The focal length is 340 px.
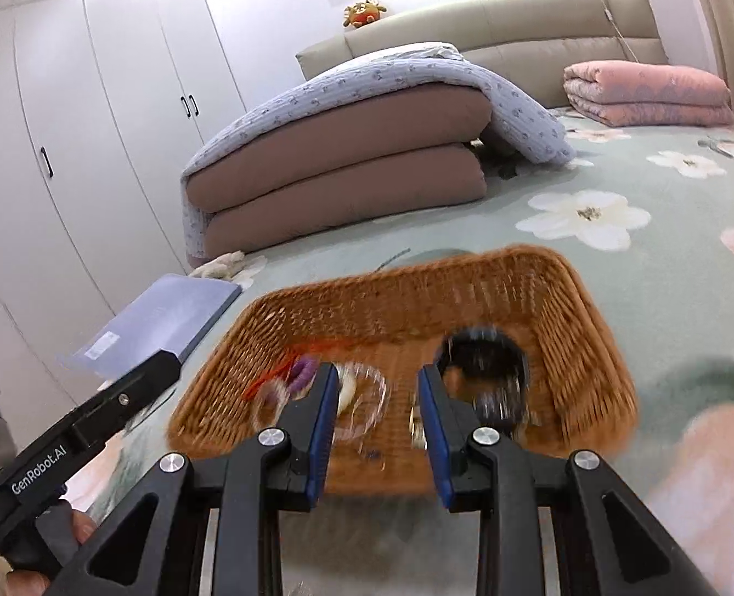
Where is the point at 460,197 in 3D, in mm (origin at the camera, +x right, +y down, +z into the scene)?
(158, -170, 540)

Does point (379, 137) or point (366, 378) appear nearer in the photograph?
point (366, 378)

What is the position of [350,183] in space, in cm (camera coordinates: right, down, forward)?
(-3.1, -20.2, 57.5)

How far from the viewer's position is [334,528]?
0.575ft

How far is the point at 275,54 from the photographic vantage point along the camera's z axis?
154.9 centimetres

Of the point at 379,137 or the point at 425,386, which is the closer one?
the point at 425,386

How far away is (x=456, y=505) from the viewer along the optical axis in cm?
6.8

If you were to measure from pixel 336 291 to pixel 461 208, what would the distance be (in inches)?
12.83

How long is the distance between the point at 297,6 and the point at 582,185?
1879 millimetres

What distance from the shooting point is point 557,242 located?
354mm

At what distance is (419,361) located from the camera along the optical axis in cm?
26.4

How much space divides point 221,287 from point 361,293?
32.8 cm

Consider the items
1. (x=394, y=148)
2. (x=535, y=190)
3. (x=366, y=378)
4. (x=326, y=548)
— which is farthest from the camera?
(x=394, y=148)

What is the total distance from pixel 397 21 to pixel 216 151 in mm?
1257

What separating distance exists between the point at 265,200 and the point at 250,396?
0.468 meters

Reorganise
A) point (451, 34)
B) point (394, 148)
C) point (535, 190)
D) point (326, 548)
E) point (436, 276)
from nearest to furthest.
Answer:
point (326, 548) → point (436, 276) → point (535, 190) → point (394, 148) → point (451, 34)

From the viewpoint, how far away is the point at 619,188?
413 mm

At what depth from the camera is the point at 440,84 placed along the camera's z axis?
48.2 centimetres

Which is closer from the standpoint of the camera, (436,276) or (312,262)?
(436,276)

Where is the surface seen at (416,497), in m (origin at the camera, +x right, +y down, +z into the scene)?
(0.029, 0.122, 0.180)

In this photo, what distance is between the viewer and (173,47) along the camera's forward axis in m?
1.205

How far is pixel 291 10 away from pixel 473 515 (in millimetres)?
2202

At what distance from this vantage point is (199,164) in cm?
60.9
